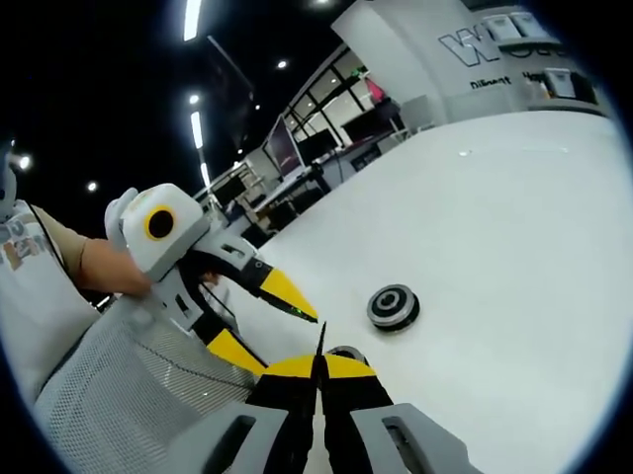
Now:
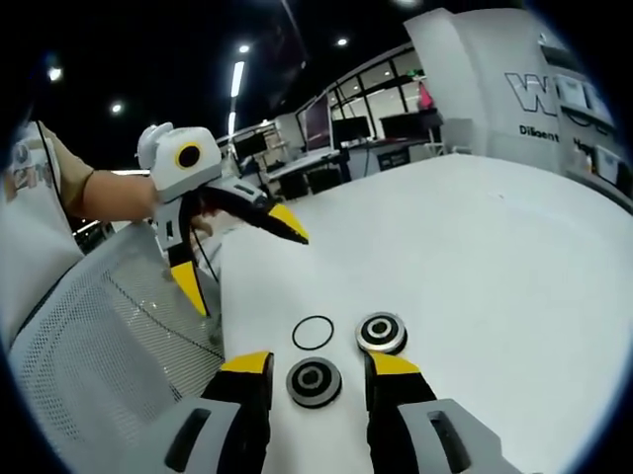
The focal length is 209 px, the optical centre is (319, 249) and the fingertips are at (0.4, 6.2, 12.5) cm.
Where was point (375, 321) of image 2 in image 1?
[383, 295]
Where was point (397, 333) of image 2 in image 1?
[406, 300]
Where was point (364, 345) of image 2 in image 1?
[377, 320]
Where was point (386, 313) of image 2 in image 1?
[391, 285]
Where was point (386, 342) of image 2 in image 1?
[397, 311]
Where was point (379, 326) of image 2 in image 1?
[387, 299]
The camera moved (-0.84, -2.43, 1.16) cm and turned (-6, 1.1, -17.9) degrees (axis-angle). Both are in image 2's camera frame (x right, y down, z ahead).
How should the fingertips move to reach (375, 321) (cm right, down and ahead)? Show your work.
Match in image 1: (383, 295)
Lens distortion: too large to triangulate
Depth ≈ 16.5 cm
Right of the camera ≈ 4.7 cm
Down from the camera ≈ 6.1 cm
Offset = (right, down, depth) − fingertips = (4.7, 6.1, 16.5) − (0.4, 6.2, 12.5) = (4.3, -0.1, 4.0) cm
Between the fingers? no
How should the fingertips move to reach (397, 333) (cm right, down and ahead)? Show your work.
Match in image 1: (406, 300)
Lens distortion: too large to triangulate
Depth ≈ 15.0 cm
Right of the camera ≈ 6.2 cm
Down from the camera ≈ 6.7 cm
Offset = (right, down, depth) − fingertips = (6.2, 6.7, 15.0) − (0.4, 6.2, 12.5) = (5.8, 0.5, 2.5) cm
Between the fingers? no
